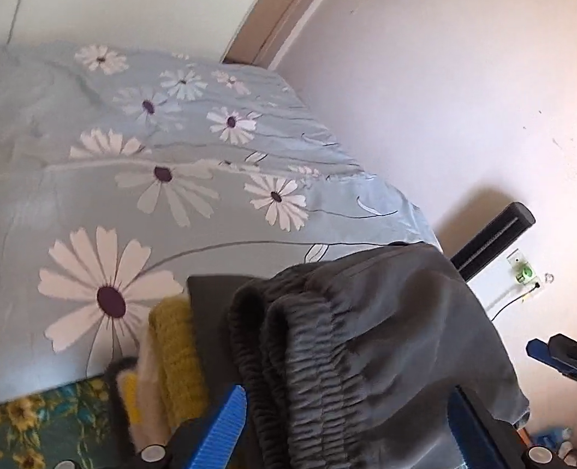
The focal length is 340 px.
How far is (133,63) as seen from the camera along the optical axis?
0.81 meters

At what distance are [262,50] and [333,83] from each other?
0.92 m

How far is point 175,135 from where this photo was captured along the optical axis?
65.2cm

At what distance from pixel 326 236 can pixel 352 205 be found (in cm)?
14.3

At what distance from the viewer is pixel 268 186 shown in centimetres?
64.6

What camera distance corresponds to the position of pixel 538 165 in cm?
134.8

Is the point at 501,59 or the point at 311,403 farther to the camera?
the point at 501,59

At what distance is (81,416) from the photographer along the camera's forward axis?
0.29 m

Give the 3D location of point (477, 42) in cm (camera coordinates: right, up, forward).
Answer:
(99.1, 116.3, 146.6)

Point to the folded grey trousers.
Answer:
[370,375]

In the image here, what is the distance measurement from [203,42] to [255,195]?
104.6 centimetres

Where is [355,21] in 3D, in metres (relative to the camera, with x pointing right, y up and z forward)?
(0.400, 1.562, 2.034)

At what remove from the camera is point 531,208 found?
1.40 m

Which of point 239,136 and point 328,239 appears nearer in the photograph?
point 328,239

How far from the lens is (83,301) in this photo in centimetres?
34.5

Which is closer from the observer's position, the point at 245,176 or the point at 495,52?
the point at 245,176

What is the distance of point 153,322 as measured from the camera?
0.789 ft

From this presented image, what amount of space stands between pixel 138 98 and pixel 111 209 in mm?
388
